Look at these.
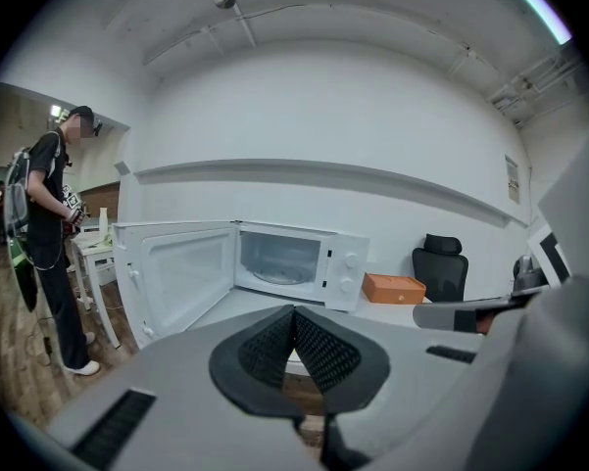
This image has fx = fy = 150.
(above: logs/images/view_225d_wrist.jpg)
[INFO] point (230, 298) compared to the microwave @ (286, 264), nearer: point (230, 298)
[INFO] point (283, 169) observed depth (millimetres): 1199
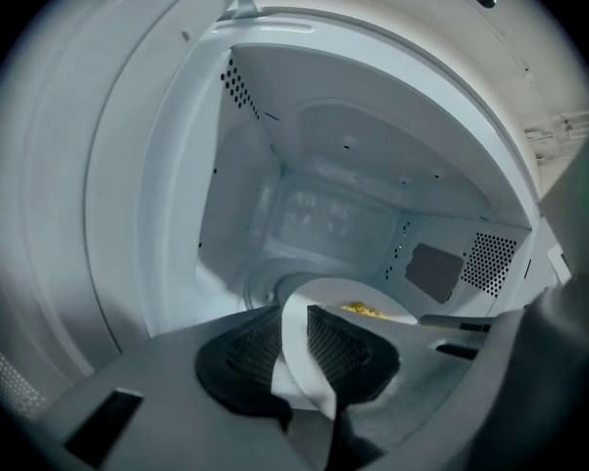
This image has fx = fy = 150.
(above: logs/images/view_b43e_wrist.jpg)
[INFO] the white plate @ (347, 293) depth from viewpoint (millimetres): 142
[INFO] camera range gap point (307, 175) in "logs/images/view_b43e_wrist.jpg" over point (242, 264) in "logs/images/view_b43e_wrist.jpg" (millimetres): 72
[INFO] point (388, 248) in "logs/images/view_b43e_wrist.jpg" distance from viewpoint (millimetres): 311
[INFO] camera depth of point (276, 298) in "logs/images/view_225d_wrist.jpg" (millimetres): 500
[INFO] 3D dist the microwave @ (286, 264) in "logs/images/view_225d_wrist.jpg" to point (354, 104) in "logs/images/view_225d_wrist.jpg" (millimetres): 1345
